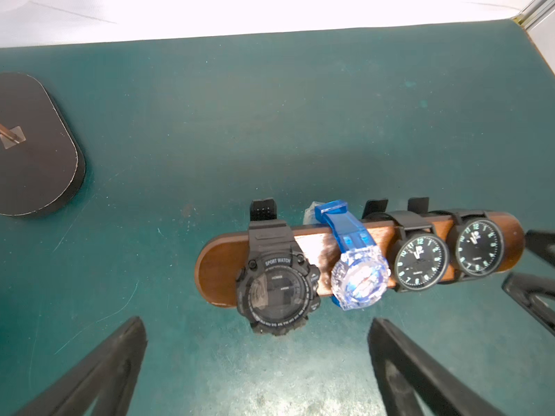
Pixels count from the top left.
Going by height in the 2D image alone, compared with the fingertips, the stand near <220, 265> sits higher.
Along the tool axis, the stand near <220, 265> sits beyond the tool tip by 0.059 metres.
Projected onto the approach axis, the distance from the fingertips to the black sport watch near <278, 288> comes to 0.036 metres.
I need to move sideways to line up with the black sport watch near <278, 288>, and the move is 0.012 metres to the right.
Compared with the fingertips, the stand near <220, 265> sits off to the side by 0.025 metres to the left.
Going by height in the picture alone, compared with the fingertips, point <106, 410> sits lower.
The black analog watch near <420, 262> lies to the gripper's right.
